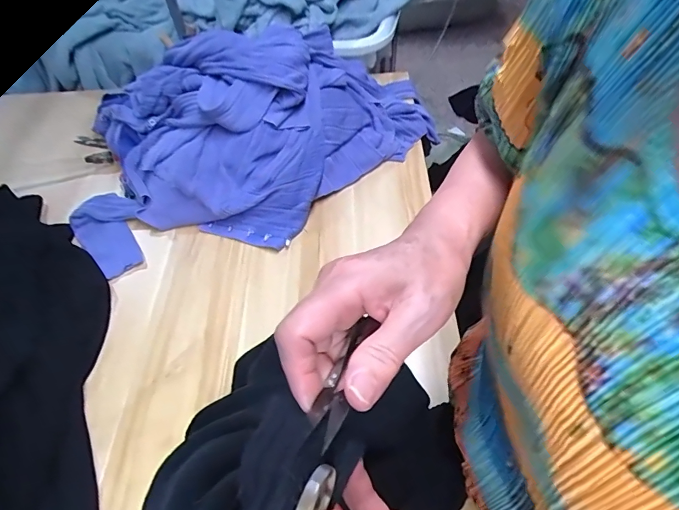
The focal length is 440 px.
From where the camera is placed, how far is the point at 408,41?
2.152 m

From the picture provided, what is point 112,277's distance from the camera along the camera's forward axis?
0.704 metres

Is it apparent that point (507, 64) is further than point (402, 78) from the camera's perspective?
No

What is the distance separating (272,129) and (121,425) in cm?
50.3

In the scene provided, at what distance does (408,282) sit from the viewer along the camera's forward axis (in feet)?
0.675

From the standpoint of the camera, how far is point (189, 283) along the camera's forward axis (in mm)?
684

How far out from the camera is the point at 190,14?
0.994m

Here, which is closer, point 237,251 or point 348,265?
point 348,265

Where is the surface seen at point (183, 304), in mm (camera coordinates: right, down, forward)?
(-236, 75, 662)

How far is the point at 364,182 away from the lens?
807 millimetres

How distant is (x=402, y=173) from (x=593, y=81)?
64.8cm

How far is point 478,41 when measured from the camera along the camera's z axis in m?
2.504

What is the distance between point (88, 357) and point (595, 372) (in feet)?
2.177

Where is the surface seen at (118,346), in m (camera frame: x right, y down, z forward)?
(-0.314, 0.130, 0.620)

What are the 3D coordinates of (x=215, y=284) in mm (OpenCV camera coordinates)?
(-195, 46, 686)

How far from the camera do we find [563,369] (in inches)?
6.99

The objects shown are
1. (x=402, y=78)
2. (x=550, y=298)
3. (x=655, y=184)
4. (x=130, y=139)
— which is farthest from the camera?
(x=402, y=78)

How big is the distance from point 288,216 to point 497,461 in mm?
530

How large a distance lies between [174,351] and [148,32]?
87.7 cm

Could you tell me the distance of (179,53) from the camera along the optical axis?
32.02 inches

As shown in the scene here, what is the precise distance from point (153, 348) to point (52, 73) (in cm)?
87.4

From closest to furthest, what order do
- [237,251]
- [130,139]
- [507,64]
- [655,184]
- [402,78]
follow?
[655,184] < [507,64] < [237,251] < [130,139] < [402,78]

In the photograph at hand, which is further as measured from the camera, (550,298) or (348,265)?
(348,265)
